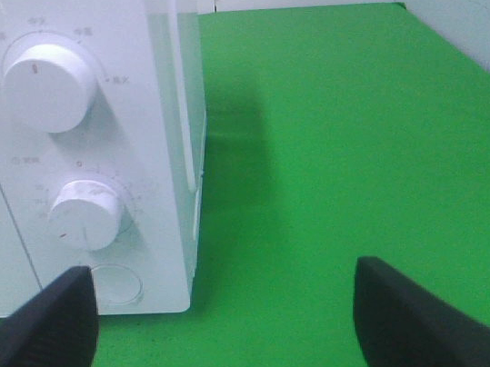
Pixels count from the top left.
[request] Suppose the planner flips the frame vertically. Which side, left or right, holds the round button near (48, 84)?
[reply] Left.
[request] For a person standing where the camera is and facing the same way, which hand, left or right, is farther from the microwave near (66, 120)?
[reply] Right.
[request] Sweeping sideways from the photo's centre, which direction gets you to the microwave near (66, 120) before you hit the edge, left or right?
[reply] Left.
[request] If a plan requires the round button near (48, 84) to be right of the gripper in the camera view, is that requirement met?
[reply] No.
